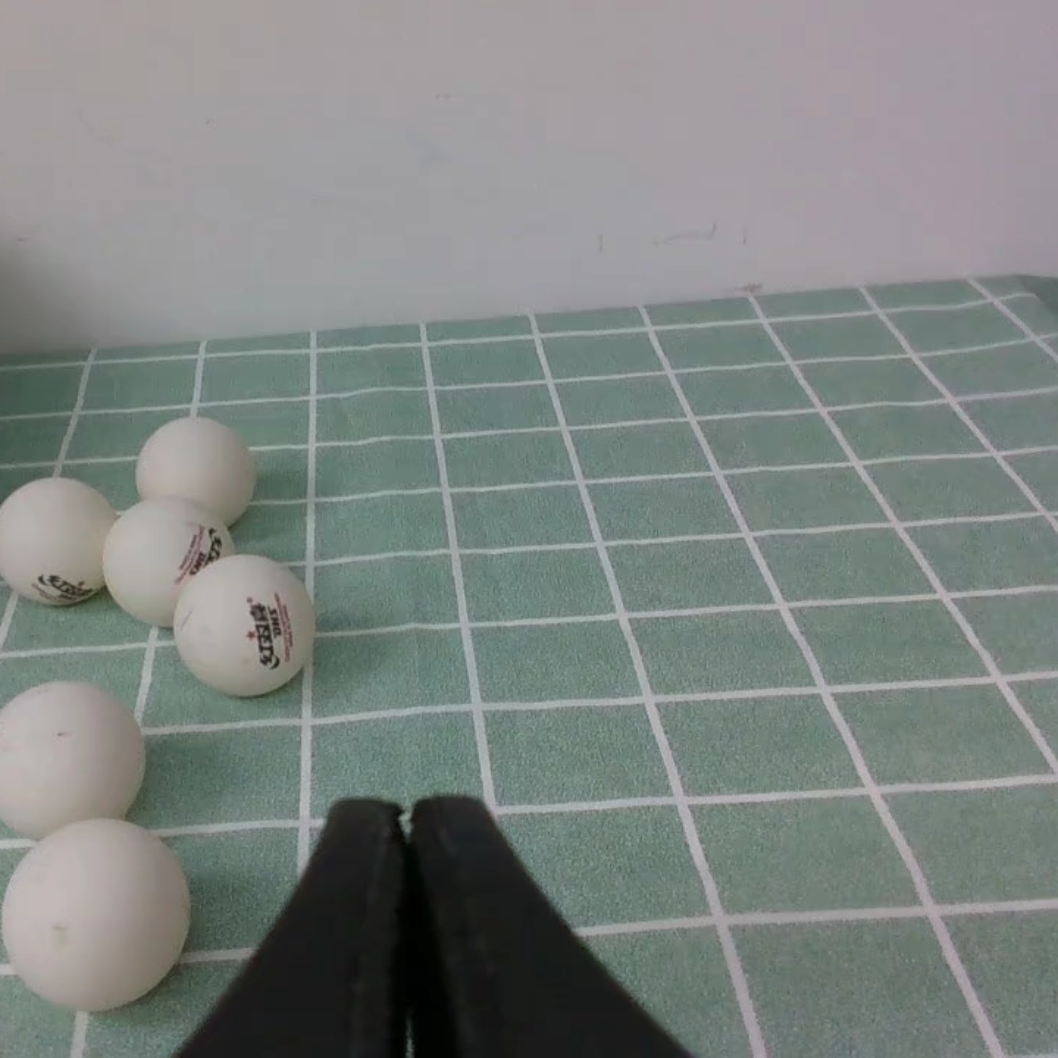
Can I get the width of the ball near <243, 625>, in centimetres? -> ~3.9 cm
